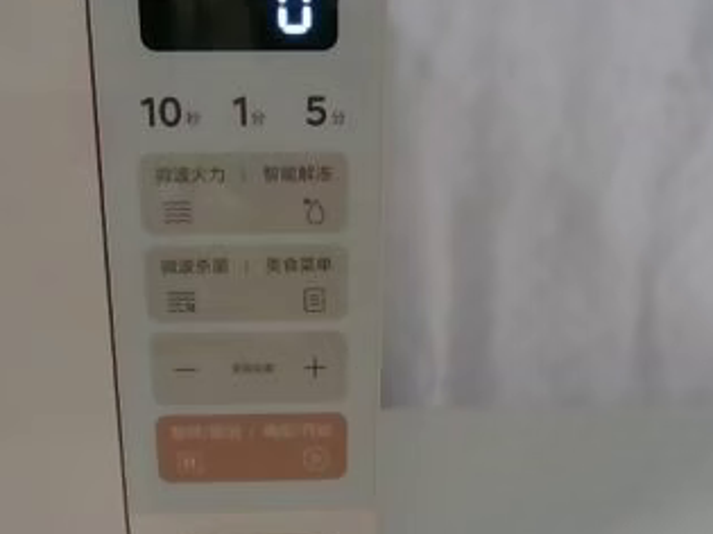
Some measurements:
**Question:** Estimate, in the real 3D scene, the distance from the orange key @ (256,451) to the spot at pixel (383,96). [centimetres]
**Answer:** 11.3

**Question:** How far is the orange key @ (256,451) from me, looking through this camera? [centimetres]
**Answer:** 27.3

**Question:** depth of the spot at pixel (442,247)
[centimetres]
**Answer:** 59.1

**Question:** Need the closer of the spot at pixel (304,118) and the spot at pixel (569,125) to the camera.
**Answer:** spot at pixel (304,118)

